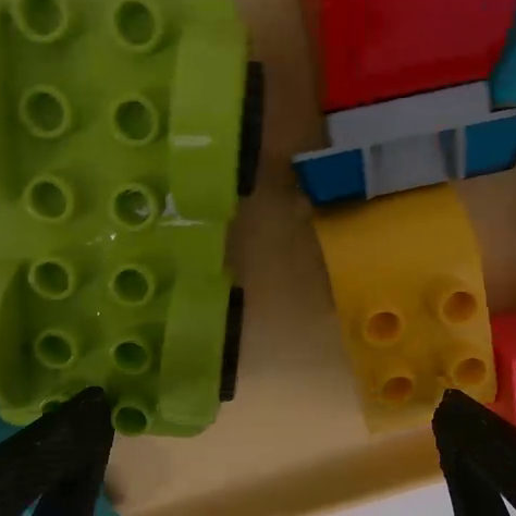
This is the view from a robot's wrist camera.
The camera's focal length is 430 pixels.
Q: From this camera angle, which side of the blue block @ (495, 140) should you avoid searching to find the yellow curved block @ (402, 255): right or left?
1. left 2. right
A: 2
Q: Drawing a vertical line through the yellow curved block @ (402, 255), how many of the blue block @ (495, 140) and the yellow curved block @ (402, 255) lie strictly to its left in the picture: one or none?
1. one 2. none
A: 2
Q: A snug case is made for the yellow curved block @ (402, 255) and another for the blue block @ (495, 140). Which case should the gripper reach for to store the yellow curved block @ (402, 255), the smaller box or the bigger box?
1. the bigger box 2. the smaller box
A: 1
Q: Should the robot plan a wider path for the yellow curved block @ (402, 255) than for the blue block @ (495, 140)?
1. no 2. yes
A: 2
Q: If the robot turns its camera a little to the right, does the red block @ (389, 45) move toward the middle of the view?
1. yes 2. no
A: 1
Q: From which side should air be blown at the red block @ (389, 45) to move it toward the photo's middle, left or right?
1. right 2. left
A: 1
